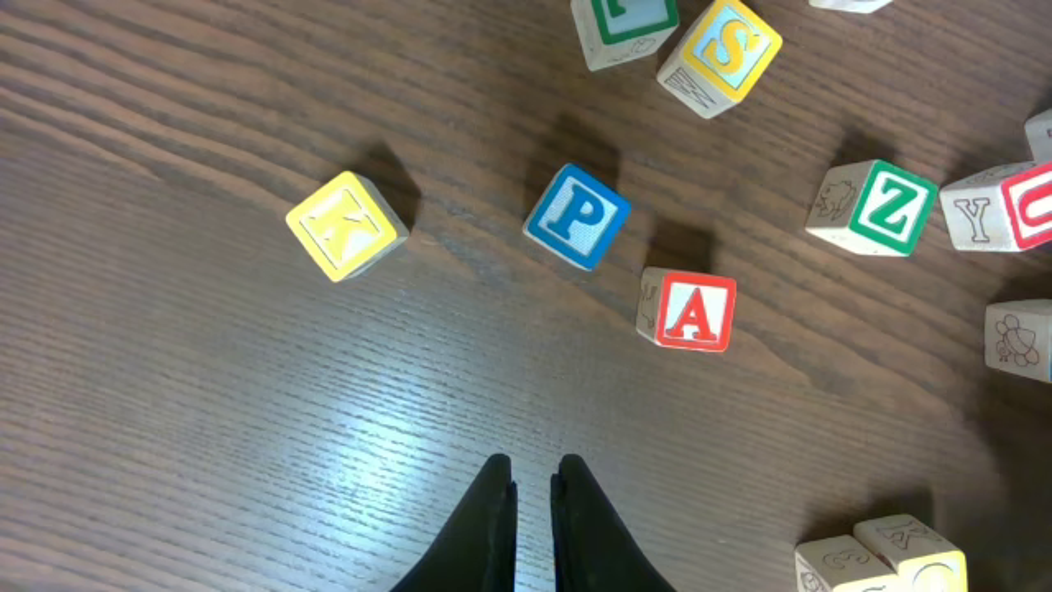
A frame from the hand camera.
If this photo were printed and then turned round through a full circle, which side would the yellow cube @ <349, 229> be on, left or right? left
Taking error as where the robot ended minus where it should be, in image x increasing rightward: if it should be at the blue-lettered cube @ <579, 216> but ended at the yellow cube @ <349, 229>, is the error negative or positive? negative
